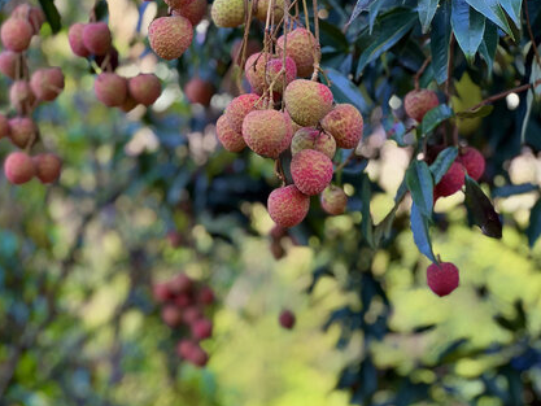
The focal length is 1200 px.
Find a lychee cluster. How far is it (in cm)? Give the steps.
Position in the image: (22, 101)
Opposite edges: (21, 4), (22, 183)
Size in the image = √((22 − 21)² + (183 − 4)²) = 179 px
Actual size ≈ 16.8 cm
Depth = focal length × actual size ÷ size in the image = 1200 × 16.8 ÷ 179 = 112.6 cm
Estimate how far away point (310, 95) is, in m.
0.792
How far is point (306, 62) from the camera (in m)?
0.848
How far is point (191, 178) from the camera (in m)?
1.668
